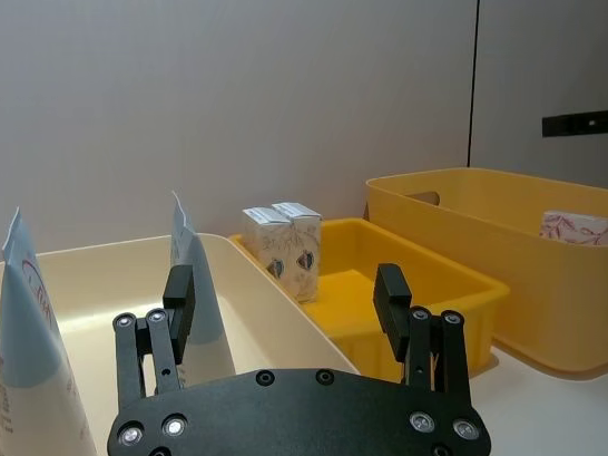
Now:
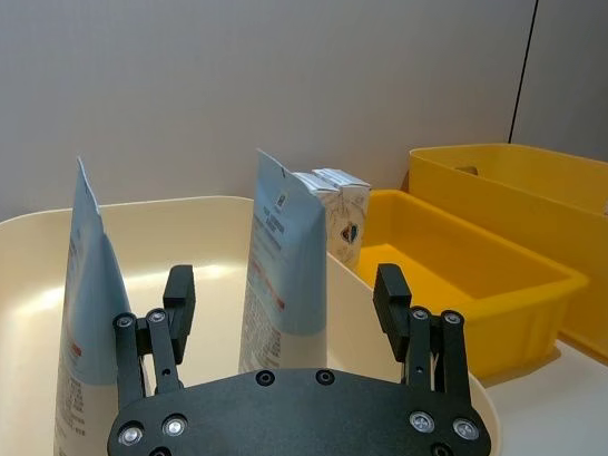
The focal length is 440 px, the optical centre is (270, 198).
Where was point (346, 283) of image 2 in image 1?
[283, 305]
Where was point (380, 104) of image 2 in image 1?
[332, 140]
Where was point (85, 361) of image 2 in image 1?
[7, 368]
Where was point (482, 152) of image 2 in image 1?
[440, 177]
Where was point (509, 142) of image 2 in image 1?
[468, 165]
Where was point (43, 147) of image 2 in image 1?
[22, 200]
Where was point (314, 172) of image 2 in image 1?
[273, 206]
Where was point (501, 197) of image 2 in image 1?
[438, 218]
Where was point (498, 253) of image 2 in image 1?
[439, 271]
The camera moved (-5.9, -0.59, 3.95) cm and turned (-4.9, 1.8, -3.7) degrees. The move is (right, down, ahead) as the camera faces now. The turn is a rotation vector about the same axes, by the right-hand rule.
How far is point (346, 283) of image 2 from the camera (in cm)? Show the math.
Same point in image 1: (283, 305)
Lens distortion: small
Without the rotation = (283, 305) rotated by (4.9, -1.8, 3.7) degrees = (263, 266)
Shift in x = 263 − 346 = -83 px
Pixels from centre = 263 − 270 = -7 px
Depth = (focal length × move right − pixels from centre × move ahead) ÷ shift = (440 × (-5.9) − (-7) × 3.95) ÷ (-83) = (-2596 − (-27.65)) ÷ (-83) = -2568.35 ÷ (-83) = 30.9 cm
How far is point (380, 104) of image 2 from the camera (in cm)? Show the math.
Same point in image 1: (332, 140)
Lens distortion: small
Without the rotation = (332, 140) rotated by (4.9, -1.8, 3.7) degrees = (324, 105)
Shift in x = 324 − 380 = -56 px
Pixels from centre = 324 − 270 = 54 px
Depth = (focal length × move right − pixels from centre × move ahead) ÷ shift = (440 × (-5.9) − 54 × 3.95) ÷ (-56) = (-2596 − 213.3) ÷ (-56) = -2809.3 ÷ (-56) = 50.2 cm
